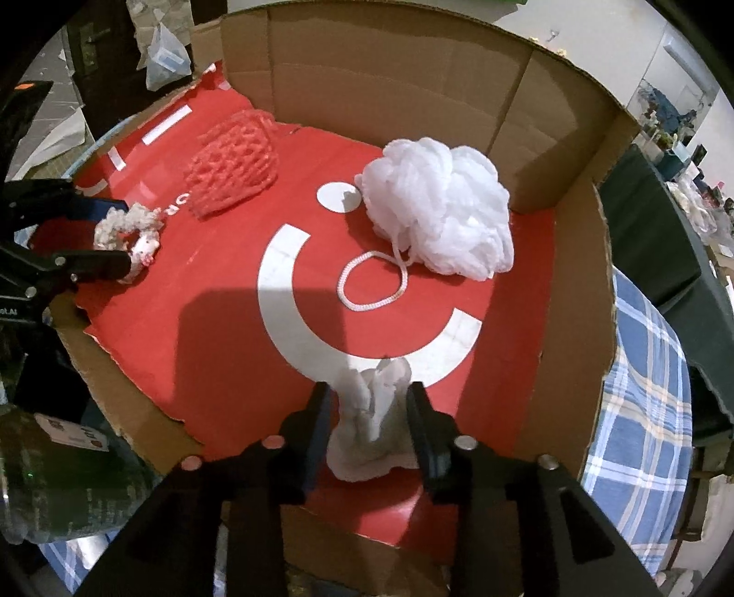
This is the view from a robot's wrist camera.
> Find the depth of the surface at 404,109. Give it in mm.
Around 172 millimetres
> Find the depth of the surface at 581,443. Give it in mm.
Around 66 millimetres
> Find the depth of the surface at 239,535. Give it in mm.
Around 42 millimetres
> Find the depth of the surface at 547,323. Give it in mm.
Around 129 millimetres
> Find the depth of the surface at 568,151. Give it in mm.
Around 132 millimetres
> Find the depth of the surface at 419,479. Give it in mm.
Around 116 millimetres
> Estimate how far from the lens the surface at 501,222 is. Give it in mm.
Around 120 millimetres
